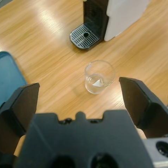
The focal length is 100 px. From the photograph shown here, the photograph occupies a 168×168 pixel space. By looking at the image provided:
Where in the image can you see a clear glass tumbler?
[99, 77]

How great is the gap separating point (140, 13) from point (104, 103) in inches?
13.08

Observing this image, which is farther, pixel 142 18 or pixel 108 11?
pixel 142 18

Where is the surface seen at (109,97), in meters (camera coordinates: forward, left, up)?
(0.316, -0.076, -0.040)

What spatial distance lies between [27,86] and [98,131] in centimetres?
7.9

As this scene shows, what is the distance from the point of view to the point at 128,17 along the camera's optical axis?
341 mm

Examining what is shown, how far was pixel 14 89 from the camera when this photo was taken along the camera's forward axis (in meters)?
0.317

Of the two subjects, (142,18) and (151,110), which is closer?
(151,110)

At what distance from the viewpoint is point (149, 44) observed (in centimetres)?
37.6

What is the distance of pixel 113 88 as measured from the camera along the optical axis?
12.79 inches

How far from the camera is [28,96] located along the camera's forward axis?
0.094 meters

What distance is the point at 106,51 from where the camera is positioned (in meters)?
0.365

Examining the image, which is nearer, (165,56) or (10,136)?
(10,136)

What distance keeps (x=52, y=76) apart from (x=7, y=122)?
0.276m

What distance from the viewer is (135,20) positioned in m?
0.393

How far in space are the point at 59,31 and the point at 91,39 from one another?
5.14 inches

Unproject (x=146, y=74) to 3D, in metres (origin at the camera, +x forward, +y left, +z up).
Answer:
(0.341, -0.197, 0.030)

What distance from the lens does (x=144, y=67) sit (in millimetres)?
348
